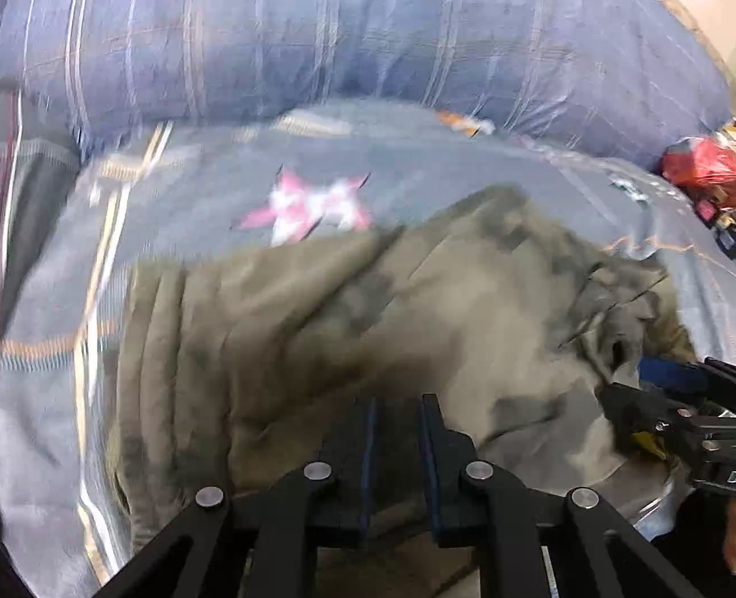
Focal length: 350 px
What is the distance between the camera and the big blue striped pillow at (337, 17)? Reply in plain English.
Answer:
I'd estimate 0.29 metres.
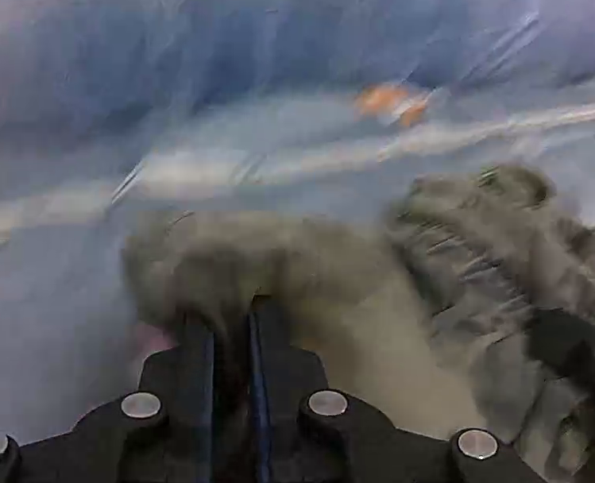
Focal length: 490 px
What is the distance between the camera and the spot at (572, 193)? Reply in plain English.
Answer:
I'd estimate 0.36 metres.
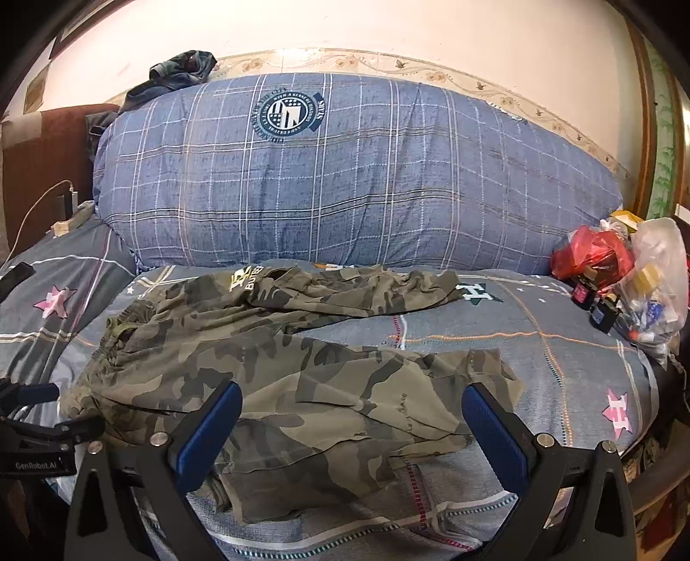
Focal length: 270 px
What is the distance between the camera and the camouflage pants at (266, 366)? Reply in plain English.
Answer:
I'd estimate 0.26 metres.
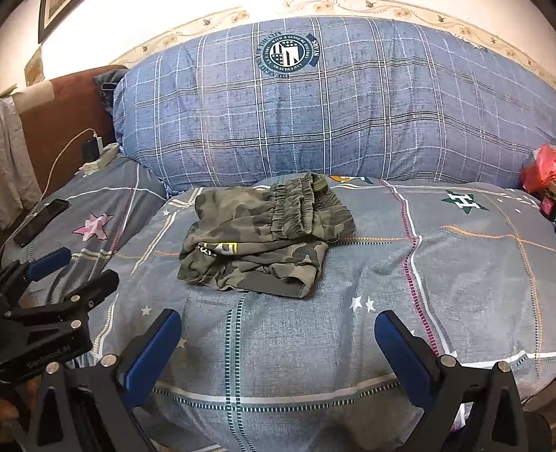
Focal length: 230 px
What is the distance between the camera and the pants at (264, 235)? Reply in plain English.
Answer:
I'd estimate 0.28 metres.
